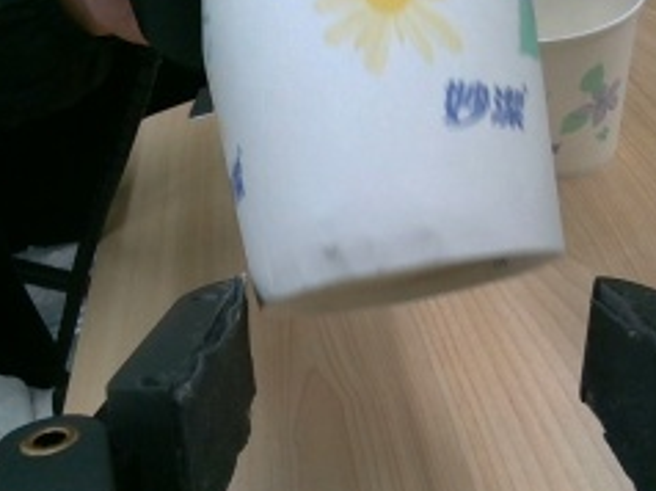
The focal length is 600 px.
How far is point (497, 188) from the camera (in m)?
0.089
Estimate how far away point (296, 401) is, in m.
0.258
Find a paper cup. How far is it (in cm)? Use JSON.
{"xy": [373, 64], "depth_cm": 8.6}
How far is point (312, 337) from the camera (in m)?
0.280
